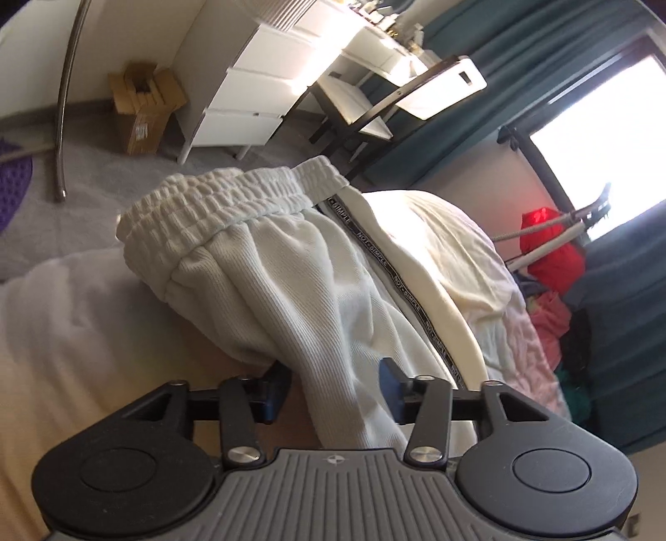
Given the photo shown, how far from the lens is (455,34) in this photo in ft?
4.159

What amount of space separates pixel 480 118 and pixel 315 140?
98.5 cm

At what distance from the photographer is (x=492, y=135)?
1.477 meters

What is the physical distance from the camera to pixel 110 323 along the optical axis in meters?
0.158

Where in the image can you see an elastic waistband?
(225, 200)

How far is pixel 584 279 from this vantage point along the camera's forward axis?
4.286 feet

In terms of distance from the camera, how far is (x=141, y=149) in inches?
35.90

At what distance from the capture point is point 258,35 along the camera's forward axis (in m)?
0.657

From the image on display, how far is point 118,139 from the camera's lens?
882mm

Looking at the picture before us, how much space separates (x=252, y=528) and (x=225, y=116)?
116.5 cm

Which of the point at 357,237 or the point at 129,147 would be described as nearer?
the point at 357,237

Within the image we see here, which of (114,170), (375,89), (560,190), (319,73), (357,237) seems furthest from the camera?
(375,89)

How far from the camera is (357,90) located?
1455mm

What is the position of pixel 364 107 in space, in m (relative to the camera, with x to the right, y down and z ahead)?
(0.144, -0.910, 1.369)

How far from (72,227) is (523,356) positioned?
1.251 meters

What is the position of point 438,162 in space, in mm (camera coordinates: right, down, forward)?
(602, -739, 1640)

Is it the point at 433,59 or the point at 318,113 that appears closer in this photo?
the point at 433,59

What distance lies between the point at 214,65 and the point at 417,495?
1126 mm

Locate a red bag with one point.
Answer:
[554, 250]

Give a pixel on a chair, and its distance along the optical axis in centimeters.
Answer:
(436, 93), 104.8 centimeters

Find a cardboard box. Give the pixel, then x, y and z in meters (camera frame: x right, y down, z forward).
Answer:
[142, 108], at (-0.653, -0.606, 0.763)
